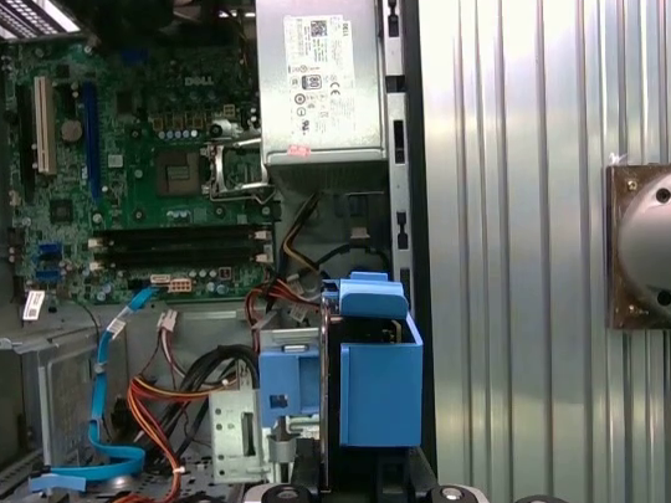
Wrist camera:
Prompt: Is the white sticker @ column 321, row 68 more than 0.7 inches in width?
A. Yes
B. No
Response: A

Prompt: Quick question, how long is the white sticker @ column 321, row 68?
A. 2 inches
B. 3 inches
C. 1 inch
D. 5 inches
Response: B

